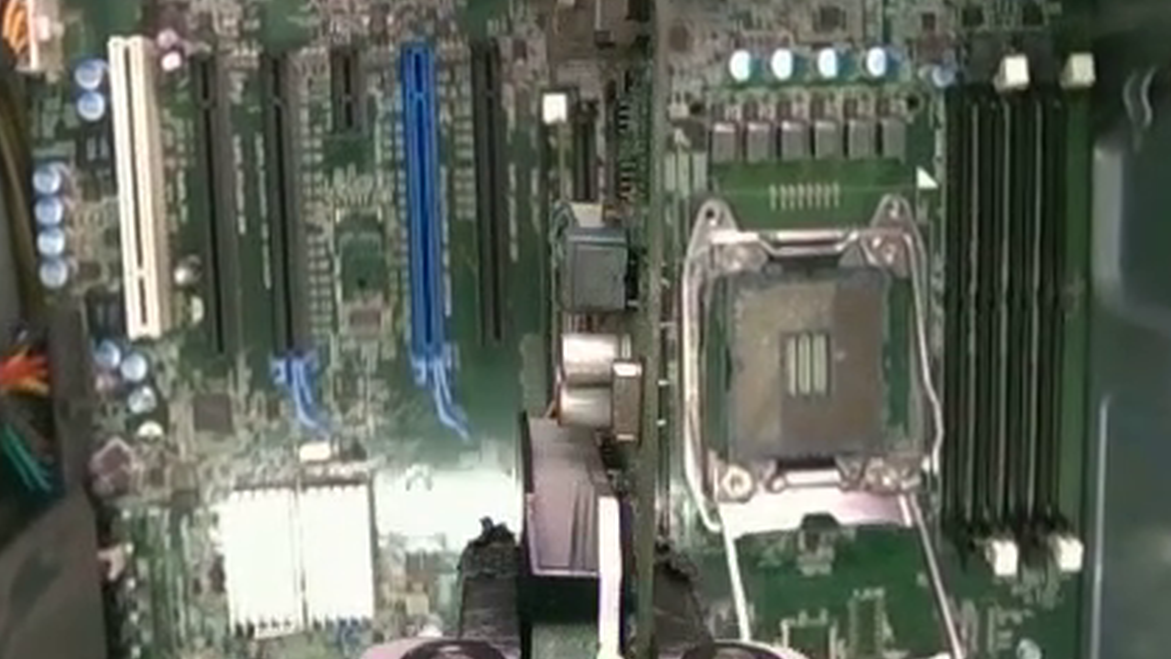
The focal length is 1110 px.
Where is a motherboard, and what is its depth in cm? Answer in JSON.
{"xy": [726, 206], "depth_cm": 33.5}
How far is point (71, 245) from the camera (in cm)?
32.6
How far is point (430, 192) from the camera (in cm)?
32.8
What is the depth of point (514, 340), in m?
0.34
